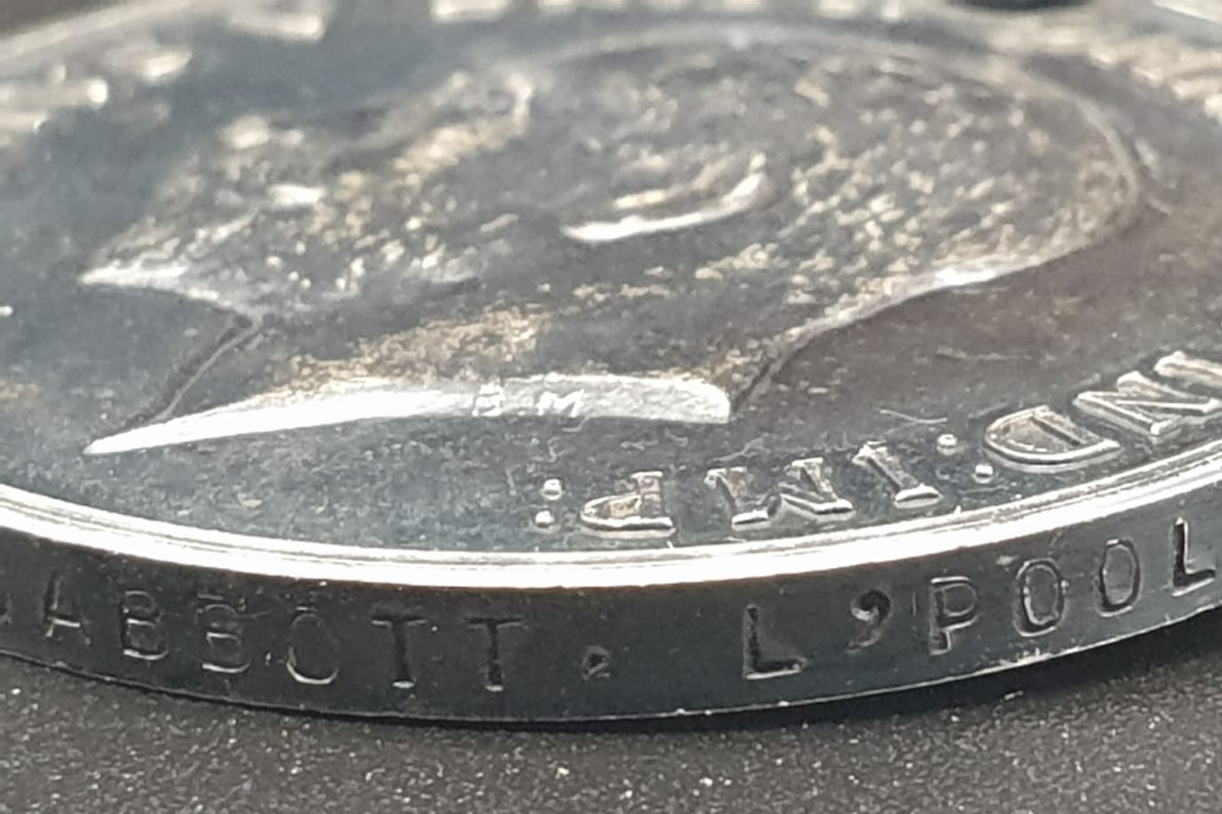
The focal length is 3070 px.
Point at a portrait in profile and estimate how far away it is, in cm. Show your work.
Pixel: (603, 229)
Edge pixels: (84, 279), (1122, 151)
Size in pixels = sqrt((1122 - 84)^2 + (279 - 151)^2) = 1046 px
Physical size ≈ 2.1 cm
Distance = focal length * physical size / size in pixels = 3070 * 2.1 / 1046 = 6.2 cm
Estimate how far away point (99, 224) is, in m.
0.06
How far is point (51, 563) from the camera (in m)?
0.05
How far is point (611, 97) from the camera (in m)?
0.07
